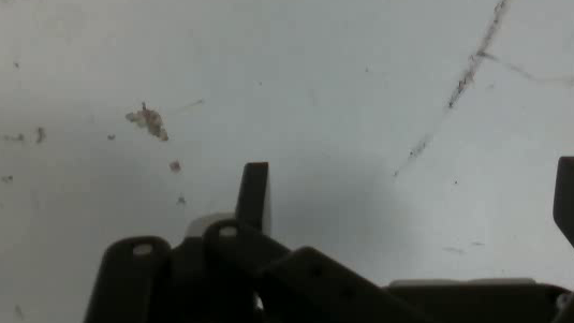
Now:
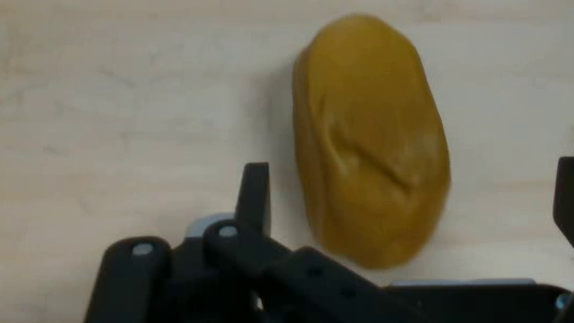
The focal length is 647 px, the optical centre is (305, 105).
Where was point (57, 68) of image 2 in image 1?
out of view
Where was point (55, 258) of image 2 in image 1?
out of view
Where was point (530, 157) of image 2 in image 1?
out of view
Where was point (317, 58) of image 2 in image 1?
out of view
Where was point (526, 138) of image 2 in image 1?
out of view
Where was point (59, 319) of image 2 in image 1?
out of view
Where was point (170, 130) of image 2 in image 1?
out of view
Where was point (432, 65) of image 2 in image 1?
out of view
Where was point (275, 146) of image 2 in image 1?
out of view
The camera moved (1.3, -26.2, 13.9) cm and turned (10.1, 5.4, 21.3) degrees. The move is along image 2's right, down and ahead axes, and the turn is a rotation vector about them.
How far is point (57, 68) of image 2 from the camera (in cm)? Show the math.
In image 1: out of view, so can't triangulate
Estimated depth ≈ 25.6 cm
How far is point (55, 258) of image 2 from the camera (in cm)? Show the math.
In image 1: out of view, so can't triangulate
Estimated depth ≈ 23.5 cm
